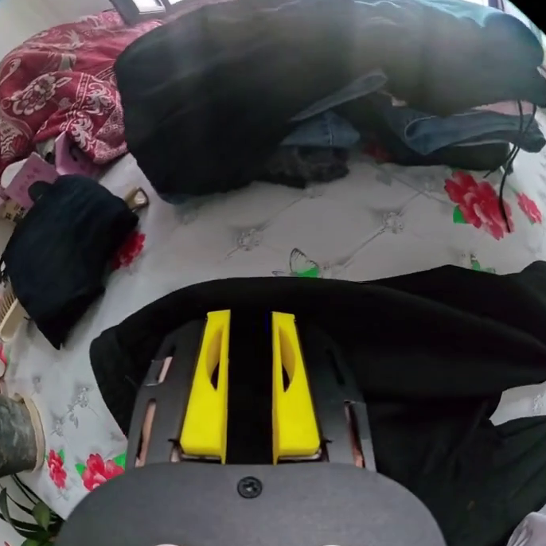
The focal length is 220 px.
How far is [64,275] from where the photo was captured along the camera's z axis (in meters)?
0.258

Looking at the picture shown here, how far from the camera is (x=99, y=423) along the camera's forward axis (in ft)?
0.697

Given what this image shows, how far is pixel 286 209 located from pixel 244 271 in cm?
10.6

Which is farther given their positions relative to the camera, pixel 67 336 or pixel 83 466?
pixel 67 336

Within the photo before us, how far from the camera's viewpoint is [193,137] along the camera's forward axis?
234mm

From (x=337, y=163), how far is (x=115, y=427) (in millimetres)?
485

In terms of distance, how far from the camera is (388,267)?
9.82 inches

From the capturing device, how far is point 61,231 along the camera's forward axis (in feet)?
0.924

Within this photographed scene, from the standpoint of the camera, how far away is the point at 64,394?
240 mm

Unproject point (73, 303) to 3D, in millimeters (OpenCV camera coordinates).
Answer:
(-296, 32, 249)

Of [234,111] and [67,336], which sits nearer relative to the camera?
[234,111]

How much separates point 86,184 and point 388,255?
0.525 m

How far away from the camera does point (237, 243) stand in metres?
0.296

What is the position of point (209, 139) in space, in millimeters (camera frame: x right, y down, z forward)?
(-71, -162, 240)

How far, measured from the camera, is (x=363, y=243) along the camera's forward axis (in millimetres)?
268

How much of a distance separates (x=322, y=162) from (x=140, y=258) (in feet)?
1.001

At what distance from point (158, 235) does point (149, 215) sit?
6.5cm

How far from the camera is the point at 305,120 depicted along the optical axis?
0.259 m

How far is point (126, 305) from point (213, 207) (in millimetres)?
199

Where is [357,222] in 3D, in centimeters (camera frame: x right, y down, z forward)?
(11.0, -6.8, 28.3)
